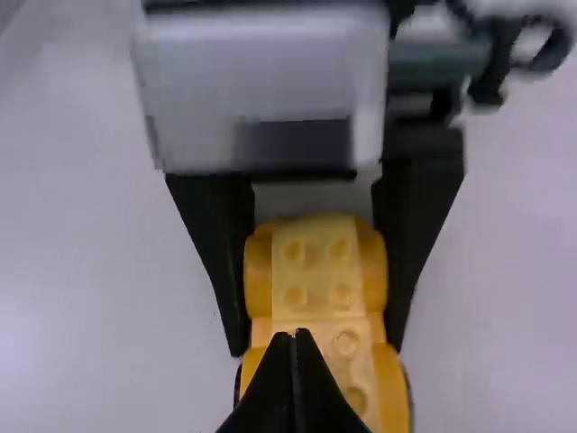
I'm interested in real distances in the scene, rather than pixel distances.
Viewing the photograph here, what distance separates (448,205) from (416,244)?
0.017 metres

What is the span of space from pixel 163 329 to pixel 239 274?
54 millimetres

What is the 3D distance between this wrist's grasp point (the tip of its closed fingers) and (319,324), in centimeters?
2.5

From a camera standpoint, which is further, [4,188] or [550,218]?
[4,188]

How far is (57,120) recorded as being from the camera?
0.754 feet

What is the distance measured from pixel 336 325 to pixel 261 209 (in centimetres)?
8.8

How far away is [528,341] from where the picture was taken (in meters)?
0.150

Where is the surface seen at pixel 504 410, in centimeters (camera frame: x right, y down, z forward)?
(8.5, 7.5, 13.8)

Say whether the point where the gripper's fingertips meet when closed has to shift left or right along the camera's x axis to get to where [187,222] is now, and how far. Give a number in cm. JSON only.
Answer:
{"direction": "left", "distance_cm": 3.6}

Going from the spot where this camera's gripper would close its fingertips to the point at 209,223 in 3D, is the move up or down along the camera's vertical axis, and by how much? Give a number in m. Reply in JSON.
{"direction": "up", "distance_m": 0.034}

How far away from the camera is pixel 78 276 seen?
17.4cm

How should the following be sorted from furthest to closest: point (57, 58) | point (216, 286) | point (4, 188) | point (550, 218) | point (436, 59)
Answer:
point (57, 58) → point (4, 188) → point (550, 218) → point (216, 286) → point (436, 59)

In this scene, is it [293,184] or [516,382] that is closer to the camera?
[516,382]

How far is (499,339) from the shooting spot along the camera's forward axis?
15.1cm

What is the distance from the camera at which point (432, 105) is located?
0.394 feet

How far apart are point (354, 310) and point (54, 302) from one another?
143 mm

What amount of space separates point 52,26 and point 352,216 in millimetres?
303

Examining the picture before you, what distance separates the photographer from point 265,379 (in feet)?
0.218

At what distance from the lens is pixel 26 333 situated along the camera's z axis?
161 mm

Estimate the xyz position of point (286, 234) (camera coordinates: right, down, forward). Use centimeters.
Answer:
(-0.1, 0.5, 13.4)

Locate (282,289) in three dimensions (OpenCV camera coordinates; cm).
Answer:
(-0.2, 2.4, 12.4)

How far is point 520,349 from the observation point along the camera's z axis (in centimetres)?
14.9

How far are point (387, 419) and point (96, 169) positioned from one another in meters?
0.198

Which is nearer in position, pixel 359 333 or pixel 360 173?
pixel 359 333

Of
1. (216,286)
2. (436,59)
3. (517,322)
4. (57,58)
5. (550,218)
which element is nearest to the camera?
(436,59)

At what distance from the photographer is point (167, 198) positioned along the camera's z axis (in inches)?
7.67

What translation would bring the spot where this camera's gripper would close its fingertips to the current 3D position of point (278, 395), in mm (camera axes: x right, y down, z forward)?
(-3, -4, -33)
